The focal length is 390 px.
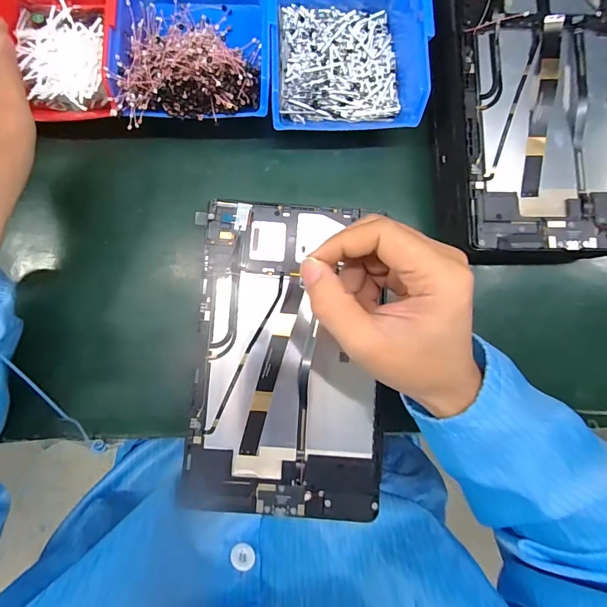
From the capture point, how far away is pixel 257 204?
319 millimetres

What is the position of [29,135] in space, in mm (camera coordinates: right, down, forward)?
(-179, -110, 229)

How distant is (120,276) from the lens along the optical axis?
0.34 m

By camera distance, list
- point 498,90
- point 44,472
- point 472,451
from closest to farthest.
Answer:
point 472,451 → point 498,90 → point 44,472

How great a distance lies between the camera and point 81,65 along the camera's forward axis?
0.30 meters

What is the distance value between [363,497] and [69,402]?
0.25 metres

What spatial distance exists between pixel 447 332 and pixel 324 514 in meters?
0.19

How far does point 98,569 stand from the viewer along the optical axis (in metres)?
0.25

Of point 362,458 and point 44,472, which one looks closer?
point 362,458

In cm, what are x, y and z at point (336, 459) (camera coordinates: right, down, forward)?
(2.2, 11.8, 32.1)

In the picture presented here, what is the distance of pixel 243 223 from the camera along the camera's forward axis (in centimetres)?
31.8

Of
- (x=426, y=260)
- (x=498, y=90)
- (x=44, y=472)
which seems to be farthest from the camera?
(x=44, y=472)

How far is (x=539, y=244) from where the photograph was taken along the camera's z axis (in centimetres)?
31.2

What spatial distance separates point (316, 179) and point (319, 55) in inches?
4.51

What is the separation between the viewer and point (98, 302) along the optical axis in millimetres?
333

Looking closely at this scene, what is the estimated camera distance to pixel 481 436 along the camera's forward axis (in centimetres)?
24.7

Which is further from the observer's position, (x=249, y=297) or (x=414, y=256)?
(x=249, y=297)

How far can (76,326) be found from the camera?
330mm

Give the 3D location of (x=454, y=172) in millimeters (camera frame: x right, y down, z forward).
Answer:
(123, -111, 327)

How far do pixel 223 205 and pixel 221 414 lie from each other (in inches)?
6.65

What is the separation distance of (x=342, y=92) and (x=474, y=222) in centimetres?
16.1

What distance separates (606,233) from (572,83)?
0.12 metres

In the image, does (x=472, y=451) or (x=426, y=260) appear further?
(x=472, y=451)
